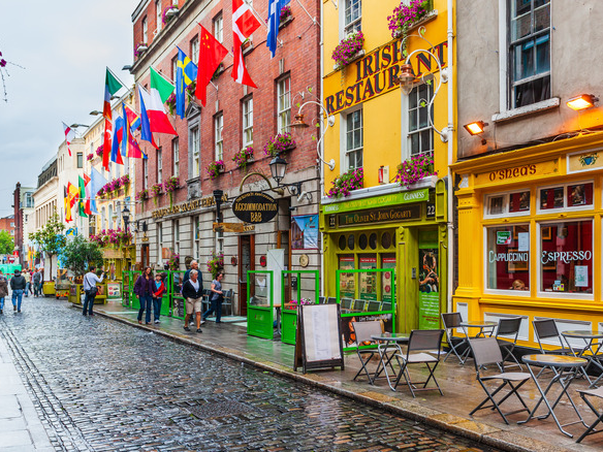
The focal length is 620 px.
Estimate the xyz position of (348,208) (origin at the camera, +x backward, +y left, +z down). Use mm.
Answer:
(-15676, -1193, -432)

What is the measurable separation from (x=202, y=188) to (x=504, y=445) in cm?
2011

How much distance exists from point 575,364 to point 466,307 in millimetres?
5396

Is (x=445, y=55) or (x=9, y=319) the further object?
(x=9, y=319)

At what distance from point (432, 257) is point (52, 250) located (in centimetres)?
3494

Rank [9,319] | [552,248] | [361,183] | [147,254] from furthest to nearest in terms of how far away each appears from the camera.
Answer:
[147,254] > [9,319] > [361,183] > [552,248]

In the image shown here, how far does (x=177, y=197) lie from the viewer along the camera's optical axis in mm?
27901

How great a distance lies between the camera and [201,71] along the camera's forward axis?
18.5 metres

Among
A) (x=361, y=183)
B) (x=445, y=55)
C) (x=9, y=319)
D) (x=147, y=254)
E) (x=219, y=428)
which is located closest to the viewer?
(x=219, y=428)

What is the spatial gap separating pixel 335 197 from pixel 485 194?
5176mm

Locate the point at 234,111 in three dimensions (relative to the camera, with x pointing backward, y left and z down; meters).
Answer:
(-22.14, 2.36, -4.06)

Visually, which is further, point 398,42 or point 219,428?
point 398,42

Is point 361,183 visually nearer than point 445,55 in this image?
No

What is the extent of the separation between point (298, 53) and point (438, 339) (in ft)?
37.8

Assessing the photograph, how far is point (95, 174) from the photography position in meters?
30.3

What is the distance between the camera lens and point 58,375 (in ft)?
36.5

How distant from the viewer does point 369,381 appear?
9.52 metres

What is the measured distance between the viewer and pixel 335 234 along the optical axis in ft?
54.7

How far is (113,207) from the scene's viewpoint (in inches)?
1545

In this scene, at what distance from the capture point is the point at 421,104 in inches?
531

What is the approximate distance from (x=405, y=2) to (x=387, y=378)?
8.86 metres

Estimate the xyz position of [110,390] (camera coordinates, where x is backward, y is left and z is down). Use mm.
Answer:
(-9641, 2922, 2530)

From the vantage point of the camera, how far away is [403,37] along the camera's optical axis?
13709 millimetres
